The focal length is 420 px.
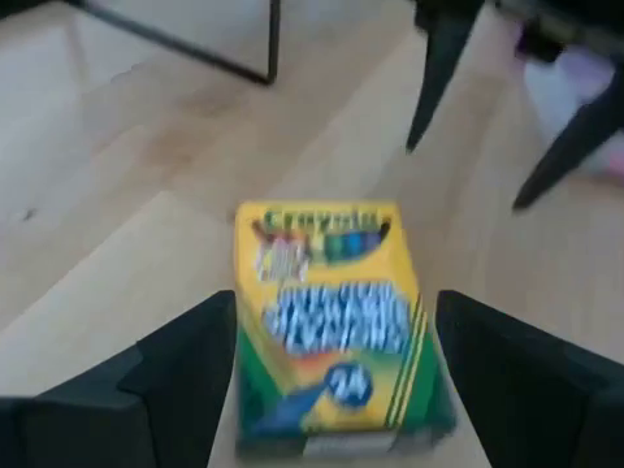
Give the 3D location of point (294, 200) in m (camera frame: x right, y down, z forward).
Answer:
(-0.009, -0.018, 0.225)

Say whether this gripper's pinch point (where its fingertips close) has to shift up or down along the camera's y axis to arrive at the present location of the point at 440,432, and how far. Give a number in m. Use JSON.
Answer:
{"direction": "down", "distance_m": 0.045}

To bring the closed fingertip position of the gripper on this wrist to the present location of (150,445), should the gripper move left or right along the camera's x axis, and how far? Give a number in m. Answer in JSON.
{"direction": "left", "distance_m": 0.031}

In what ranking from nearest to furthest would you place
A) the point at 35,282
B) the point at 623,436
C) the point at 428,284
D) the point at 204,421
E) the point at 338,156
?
the point at 623,436 < the point at 204,421 < the point at 35,282 < the point at 428,284 < the point at 338,156

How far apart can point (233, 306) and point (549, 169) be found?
5.95 inches

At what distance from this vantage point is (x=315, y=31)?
36.1cm

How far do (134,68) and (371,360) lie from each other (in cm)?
25.5

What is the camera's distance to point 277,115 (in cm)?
27.4

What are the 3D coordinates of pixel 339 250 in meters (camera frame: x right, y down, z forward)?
(0.011, 0.007, 0.173)

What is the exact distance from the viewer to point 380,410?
0.432 ft

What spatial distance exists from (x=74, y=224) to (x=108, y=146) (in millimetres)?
58

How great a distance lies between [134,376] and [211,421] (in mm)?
30

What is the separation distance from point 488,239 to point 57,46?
12.20 inches

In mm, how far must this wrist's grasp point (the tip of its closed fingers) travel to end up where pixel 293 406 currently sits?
40

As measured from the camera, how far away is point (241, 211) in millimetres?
181

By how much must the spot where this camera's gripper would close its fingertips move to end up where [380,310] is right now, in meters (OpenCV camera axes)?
(0.018, 0.008, 0.045)

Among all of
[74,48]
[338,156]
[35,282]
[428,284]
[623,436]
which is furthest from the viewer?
[74,48]

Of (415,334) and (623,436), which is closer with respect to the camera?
(623,436)

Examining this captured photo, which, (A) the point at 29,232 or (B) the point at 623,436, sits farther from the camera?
(A) the point at 29,232

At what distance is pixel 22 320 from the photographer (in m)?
0.159

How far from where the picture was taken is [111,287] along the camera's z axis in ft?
0.573

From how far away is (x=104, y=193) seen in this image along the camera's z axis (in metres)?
0.208

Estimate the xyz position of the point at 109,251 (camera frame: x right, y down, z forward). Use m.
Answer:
(-0.091, 0.008, 0.187)

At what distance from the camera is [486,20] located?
1.423ft

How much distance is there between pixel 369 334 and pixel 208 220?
102 mm

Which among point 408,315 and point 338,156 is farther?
point 338,156

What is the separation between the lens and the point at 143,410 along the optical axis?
0.189 feet
